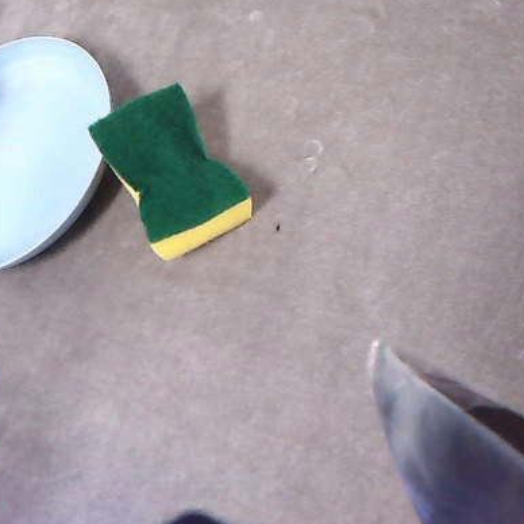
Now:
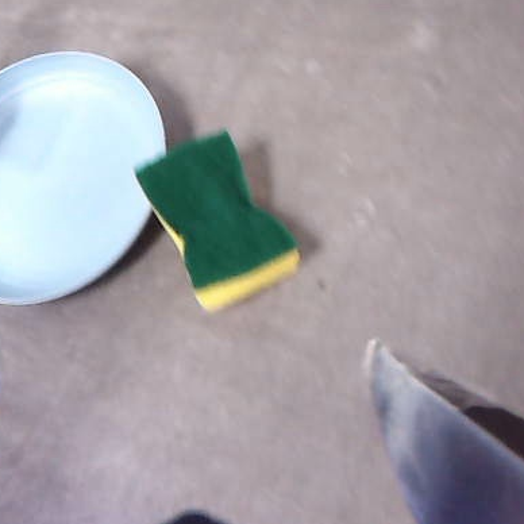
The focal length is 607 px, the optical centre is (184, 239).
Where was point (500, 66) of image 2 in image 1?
out of view
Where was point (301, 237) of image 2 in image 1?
[255, 183]
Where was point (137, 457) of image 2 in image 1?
[116, 413]
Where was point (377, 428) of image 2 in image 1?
on the gripper
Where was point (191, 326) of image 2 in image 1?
[157, 282]
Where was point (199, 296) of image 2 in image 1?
[156, 248]
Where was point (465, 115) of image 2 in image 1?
[403, 45]
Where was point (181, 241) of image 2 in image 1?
[137, 195]
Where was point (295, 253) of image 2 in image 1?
[249, 199]
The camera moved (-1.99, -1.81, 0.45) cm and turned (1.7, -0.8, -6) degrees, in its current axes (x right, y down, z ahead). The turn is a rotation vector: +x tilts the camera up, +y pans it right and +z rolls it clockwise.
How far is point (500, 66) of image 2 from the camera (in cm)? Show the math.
Match in image 1: out of view, so can't triangulate
Depth ~ 38.1 cm
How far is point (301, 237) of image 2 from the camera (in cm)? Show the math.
Match in image 1: (255, 183)
Lens distortion: small
Corrected for the turn = (255, 183) rotated by (-1.7, 0.8, 6) degrees = (268, 209)
Parallax in x = 268 - 301 = -33 px
Pixels from centre = 268 - 184 = 84 px
Depth = (focal length * move right - pixels from centre * move ahead) / parallax = (607 * (-1.99) - 84 * 0.45) / (-33) = (-1207.93 - 37.8) / (-33) = -1245.73 / (-33) = 37.7 cm
